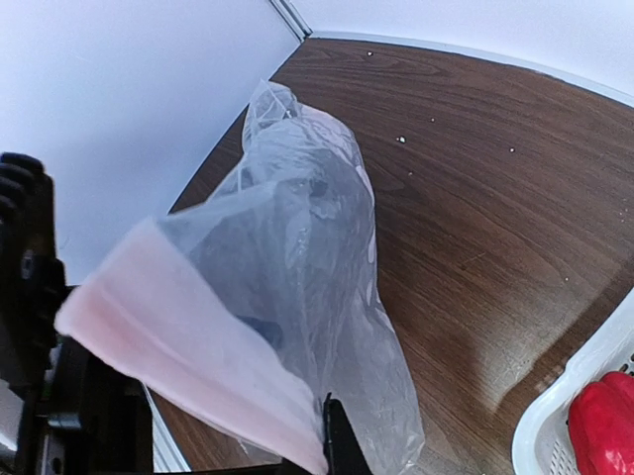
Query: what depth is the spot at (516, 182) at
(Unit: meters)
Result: 0.31 meters
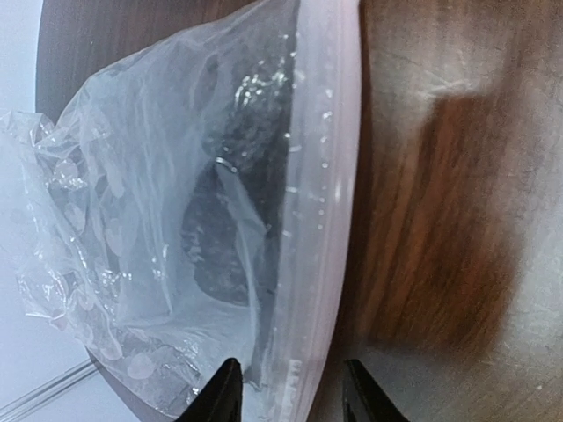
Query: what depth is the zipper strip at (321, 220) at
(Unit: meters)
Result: 0.08 meters
